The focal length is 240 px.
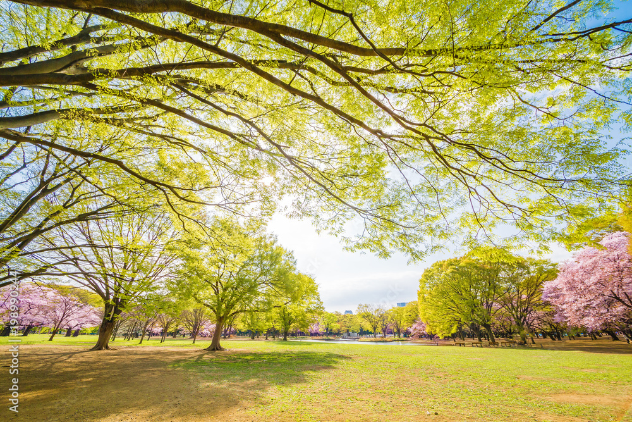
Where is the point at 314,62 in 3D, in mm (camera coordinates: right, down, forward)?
(-26, -2412, 3846)

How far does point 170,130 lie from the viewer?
192 inches

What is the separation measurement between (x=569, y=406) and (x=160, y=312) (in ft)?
40.9

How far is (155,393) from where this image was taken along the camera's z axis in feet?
16.4

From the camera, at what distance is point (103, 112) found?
154 inches

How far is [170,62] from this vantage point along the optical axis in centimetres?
384

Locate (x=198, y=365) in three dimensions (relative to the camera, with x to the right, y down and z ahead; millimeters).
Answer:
(-4487, 5902, 9023)

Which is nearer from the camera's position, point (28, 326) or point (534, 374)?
point (534, 374)

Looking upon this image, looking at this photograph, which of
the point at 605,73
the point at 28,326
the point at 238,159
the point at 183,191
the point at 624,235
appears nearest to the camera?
the point at 605,73

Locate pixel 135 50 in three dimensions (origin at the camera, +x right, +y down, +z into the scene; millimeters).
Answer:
(-2690, -2394, 3516)

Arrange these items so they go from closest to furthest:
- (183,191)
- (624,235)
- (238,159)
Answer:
1. (238,159)
2. (183,191)
3. (624,235)

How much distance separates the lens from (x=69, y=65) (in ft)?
11.4

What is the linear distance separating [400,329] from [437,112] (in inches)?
2447

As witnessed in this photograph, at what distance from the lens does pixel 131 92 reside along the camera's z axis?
12.2ft

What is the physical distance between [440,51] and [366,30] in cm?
144

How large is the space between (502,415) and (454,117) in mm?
4948

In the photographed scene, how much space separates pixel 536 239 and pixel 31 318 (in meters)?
41.5

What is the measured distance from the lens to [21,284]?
33.4ft

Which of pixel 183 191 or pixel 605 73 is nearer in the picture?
pixel 605 73

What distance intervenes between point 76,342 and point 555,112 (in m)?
32.9

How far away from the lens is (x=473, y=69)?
2.95 meters

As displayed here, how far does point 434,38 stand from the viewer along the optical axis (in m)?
3.06
